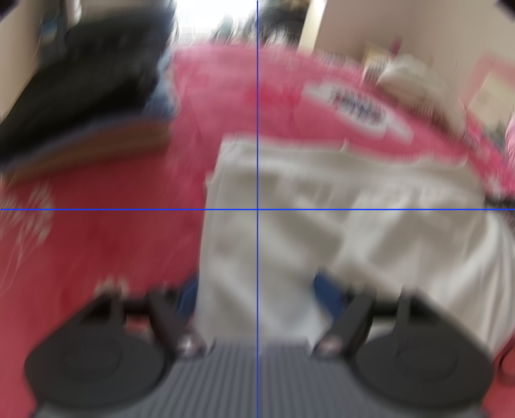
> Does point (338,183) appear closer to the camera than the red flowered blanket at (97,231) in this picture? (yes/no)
no
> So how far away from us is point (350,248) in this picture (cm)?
It's 16.6 cm away.
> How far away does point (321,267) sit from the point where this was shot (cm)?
I'd estimate 15.9 cm.
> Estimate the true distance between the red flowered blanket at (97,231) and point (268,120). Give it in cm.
Estimated: 25.8 cm.
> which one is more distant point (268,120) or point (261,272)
Farther: point (268,120)
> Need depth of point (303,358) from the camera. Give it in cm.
Maybe 5.6 cm.
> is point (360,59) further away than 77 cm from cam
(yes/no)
yes
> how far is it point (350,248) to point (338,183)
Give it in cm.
Around 8.7 cm, point to point.
